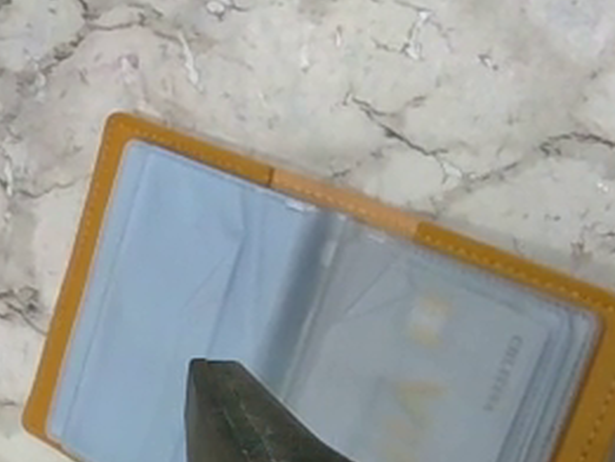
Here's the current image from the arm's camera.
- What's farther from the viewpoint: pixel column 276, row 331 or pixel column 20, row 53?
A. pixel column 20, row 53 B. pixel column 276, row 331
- A
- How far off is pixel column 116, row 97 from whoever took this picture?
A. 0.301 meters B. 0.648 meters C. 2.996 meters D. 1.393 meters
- A
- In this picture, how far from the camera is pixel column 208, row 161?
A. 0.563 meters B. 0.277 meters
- B
